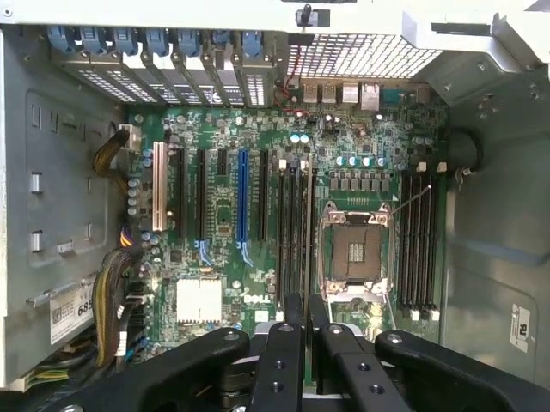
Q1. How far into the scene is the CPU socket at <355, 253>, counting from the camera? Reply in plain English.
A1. 13.7 inches.

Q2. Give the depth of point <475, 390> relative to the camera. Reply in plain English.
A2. 3.1 inches, roughly.

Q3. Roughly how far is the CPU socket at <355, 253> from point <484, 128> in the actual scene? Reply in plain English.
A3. I get 6.4 inches.

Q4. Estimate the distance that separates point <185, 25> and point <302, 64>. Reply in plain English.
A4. Approximately 4.0 inches.

